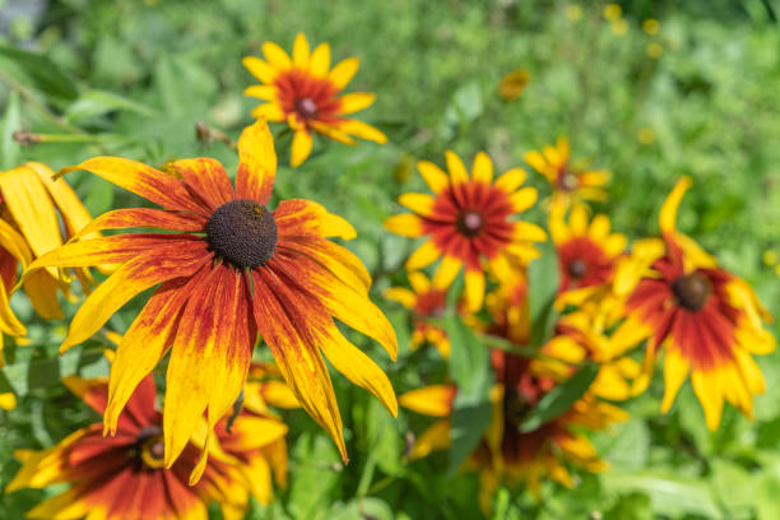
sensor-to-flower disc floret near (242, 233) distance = 23 cm
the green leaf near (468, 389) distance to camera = 33 cm
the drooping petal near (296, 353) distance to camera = 22 cm
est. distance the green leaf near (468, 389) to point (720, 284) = 11 cm
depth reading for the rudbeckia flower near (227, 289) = 23 cm
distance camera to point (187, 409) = 21 cm
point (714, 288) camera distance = 35 cm
